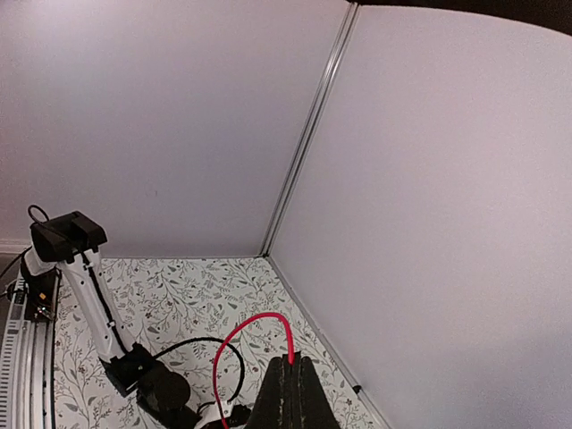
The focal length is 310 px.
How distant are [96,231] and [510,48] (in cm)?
81.1

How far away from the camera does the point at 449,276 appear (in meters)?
0.56

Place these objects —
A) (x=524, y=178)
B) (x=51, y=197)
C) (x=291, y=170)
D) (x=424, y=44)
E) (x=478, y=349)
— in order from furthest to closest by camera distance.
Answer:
(x=291, y=170) → (x=51, y=197) → (x=424, y=44) → (x=478, y=349) → (x=524, y=178)

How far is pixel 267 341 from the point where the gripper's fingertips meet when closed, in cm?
74.0

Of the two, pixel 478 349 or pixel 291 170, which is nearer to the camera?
pixel 478 349

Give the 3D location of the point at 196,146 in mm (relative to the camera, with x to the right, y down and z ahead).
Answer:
(-264, -192, 847)

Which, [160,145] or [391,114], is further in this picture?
[160,145]

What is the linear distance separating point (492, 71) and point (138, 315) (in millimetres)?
989

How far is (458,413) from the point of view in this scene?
47.9 cm

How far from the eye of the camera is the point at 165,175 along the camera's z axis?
0.85 metres

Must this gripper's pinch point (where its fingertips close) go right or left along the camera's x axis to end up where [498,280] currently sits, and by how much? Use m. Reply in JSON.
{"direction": "right", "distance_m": 0.392}

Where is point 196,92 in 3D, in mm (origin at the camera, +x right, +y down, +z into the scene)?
(-248, -326, 763)

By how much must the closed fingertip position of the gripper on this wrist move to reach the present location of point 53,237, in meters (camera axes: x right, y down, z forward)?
(-0.343, -0.016, 0.261)

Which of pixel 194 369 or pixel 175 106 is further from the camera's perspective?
pixel 175 106

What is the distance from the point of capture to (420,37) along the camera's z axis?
615 millimetres

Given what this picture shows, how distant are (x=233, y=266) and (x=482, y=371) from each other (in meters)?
0.80

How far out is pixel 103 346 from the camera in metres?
0.38

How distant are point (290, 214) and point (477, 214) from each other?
65.5cm

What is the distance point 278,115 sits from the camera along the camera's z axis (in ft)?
3.00

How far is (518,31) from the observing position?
405mm

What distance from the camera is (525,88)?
0.41m

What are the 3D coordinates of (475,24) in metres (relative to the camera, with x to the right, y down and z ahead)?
(0.408, -0.408, 0.487)

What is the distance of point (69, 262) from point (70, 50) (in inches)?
21.70

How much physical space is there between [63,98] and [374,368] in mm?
1061

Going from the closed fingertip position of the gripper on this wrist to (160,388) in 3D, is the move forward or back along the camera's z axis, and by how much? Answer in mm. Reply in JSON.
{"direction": "forward", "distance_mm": 265}

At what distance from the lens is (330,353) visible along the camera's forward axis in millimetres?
795

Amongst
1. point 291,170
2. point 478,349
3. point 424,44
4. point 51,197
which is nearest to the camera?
point 478,349
